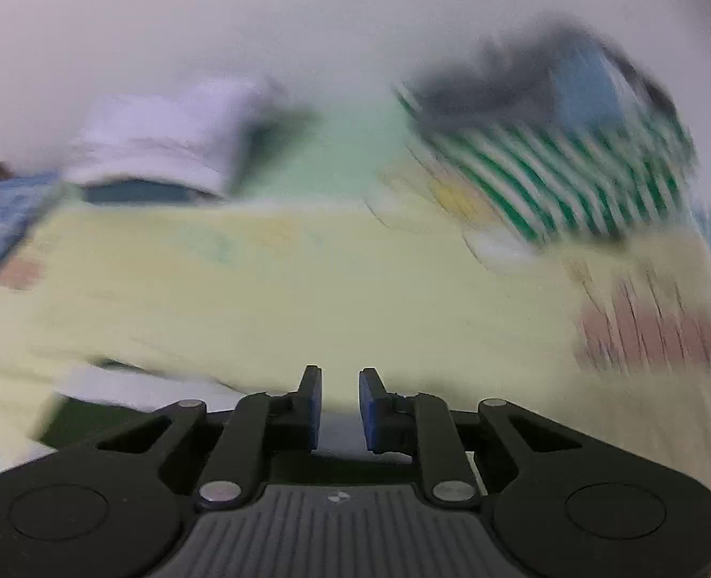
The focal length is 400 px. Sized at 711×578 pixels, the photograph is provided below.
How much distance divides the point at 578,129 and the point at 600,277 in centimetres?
13.2

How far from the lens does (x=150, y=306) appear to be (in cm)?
29.1

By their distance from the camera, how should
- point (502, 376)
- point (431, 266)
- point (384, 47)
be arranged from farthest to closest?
point (384, 47) > point (431, 266) > point (502, 376)

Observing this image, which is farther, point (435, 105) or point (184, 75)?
point (184, 75)

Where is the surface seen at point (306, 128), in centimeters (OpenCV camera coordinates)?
(-6.6, -21.8, 50.9)

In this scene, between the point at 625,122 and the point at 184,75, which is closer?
the point at 625,122

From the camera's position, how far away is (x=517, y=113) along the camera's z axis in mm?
311

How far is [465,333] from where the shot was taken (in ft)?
0.785

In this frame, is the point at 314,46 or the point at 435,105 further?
the point at 314,46

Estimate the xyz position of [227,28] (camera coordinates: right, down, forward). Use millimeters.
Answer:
(-179, -369, 457)

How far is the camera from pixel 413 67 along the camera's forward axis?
457 mm

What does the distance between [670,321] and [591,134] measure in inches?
6.71

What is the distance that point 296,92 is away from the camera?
51.5 centimetres

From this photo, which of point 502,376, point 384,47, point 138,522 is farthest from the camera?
point 384,47

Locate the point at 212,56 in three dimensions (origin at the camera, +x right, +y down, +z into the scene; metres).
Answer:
(-0.209, -0.342, 0.491)

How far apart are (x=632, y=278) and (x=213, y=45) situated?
1.930 ft

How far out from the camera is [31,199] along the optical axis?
55.1 centimetres

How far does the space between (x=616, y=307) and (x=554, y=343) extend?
0.201 feet

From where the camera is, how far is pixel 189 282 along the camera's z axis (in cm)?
30.6

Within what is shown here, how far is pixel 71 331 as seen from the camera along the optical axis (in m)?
0.277

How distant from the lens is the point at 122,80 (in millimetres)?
537

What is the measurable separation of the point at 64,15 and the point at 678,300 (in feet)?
3.079

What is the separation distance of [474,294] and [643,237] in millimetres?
173
